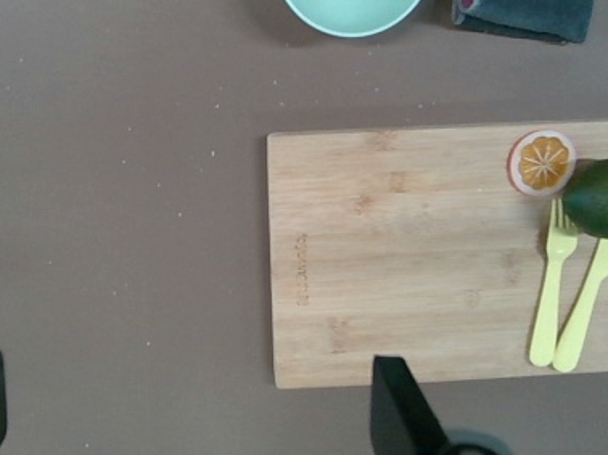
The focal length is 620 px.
<question>Please say whether the orange slice is narrow enough for gripper fingers that open to 0.092 m. True or false?</question>
<answer>True</answer>
<question>Pretend the robot grabs the orange slice and brings it to the cutting board at [409, 241]. Does the gripper carry it left or right in the frame?</question>
<answer>Left</answer>
<question>In screen terms, is the orange slice up or down from the cutting board at [409, 241]?</question>
<answer>Up</answer>
